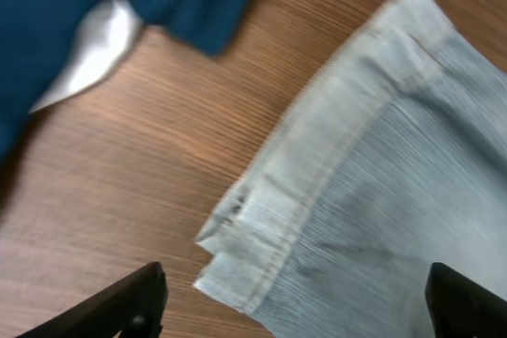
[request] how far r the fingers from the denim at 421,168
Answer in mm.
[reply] 144 millimetres
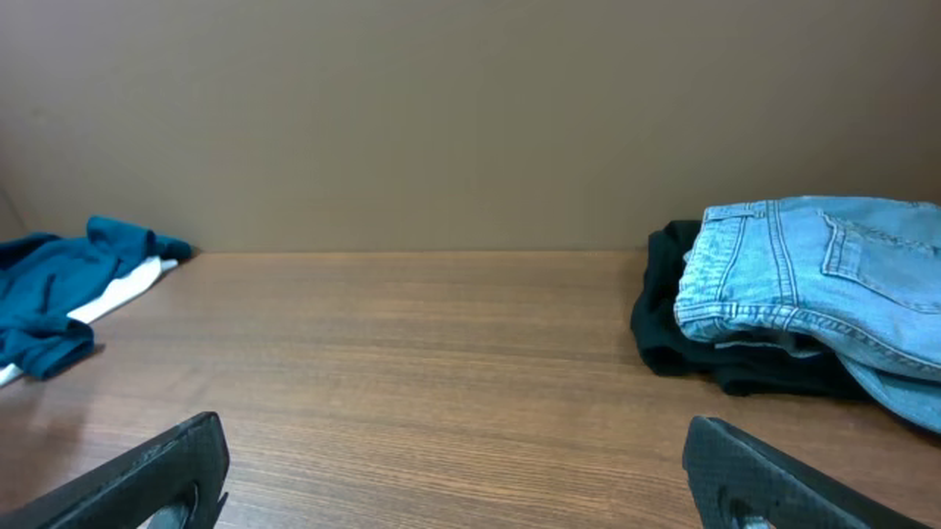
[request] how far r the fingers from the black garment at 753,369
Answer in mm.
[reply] 338 millimetres
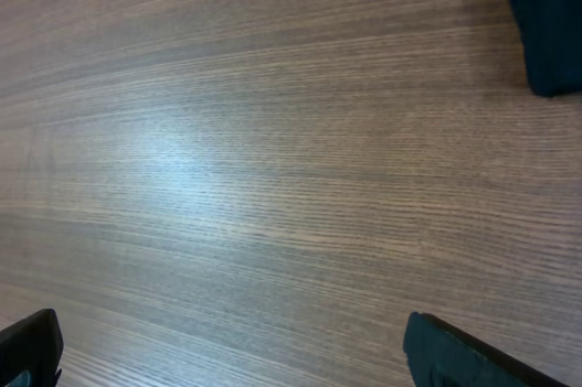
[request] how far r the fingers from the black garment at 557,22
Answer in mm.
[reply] 222 millimetres
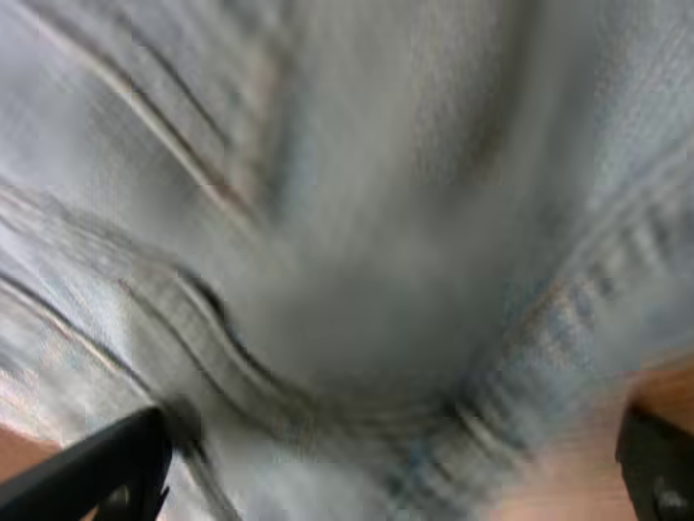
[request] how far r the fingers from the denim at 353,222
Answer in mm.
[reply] 46 millimetres
